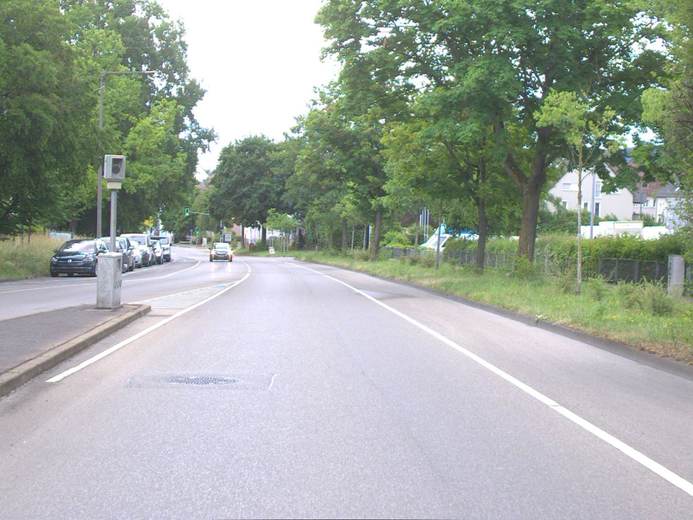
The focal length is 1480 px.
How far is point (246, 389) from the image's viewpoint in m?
14.4

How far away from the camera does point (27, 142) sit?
65897 mm

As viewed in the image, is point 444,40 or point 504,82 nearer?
point 504,82

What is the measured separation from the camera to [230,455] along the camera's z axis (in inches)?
405

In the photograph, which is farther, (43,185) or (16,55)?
(43,185)

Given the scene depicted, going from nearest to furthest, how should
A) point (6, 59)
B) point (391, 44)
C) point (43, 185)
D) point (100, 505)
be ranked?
point (100, 505)
point (391, 44)
point (6, 59)
point (43, 185)

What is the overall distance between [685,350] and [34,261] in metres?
39.1

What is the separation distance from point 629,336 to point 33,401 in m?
9.91

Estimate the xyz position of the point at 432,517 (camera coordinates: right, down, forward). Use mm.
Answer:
(474, 1399, 8151)

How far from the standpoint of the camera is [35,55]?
183ft

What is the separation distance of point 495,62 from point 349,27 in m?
6.72

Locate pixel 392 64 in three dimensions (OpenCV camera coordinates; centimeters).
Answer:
(137, -578, 4420)

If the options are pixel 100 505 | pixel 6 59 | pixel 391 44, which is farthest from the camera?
pixel 6 59

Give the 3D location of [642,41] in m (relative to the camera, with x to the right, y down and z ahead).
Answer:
(7.47, -5.49, 37.60)

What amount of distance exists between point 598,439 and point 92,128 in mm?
58018

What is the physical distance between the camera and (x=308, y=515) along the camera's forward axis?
317 inches

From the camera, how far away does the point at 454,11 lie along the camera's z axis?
136ft

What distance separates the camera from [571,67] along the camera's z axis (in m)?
40.2

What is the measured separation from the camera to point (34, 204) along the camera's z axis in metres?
69.8

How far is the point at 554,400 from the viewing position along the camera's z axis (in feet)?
46.0

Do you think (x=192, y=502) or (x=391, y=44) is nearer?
(x=192, y=502)

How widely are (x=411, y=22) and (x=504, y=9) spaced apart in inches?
345

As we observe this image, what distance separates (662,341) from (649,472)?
9.89 metres
